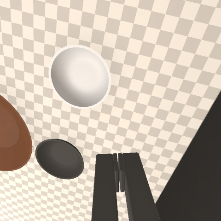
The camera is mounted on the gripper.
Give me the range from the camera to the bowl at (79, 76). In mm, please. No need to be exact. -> 216
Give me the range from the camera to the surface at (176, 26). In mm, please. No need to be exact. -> 176
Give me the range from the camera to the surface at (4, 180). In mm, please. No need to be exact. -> 358
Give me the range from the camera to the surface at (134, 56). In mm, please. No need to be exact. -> 197
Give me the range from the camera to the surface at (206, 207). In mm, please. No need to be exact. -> 685
